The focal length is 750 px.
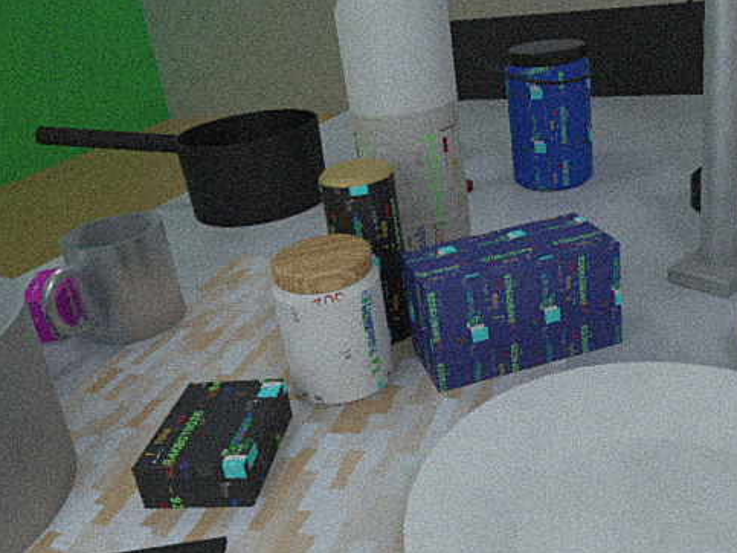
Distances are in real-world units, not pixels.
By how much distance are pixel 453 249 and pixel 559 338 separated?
3.65 inches

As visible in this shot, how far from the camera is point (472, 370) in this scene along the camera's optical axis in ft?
1.621

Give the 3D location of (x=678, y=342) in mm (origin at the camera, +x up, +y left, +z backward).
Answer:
(-46, -213, -505)

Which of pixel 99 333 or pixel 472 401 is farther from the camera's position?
pixel 99 333

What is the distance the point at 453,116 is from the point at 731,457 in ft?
1.051

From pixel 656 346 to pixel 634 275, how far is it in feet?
0.363

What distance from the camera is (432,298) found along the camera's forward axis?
467mm

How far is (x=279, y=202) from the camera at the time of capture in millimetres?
850

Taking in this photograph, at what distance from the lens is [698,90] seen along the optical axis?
1.096 meters

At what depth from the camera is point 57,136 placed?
90.4 cm

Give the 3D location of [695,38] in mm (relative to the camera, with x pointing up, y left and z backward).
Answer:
(350, -483, -1066)

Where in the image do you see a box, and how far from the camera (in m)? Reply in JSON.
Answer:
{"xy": [214, 445], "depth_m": 0.433}

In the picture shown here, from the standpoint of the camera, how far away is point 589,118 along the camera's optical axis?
79.1 cm

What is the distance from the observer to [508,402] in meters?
0.442

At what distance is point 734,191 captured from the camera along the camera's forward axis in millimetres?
537

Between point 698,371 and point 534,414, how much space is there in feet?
0.334
